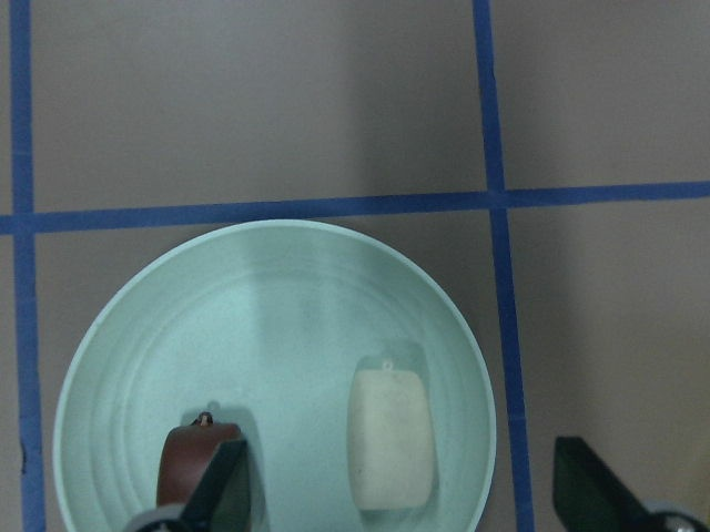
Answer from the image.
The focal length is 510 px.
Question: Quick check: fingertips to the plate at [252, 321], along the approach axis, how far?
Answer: 10.0 centimetres.

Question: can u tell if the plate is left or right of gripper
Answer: Left.

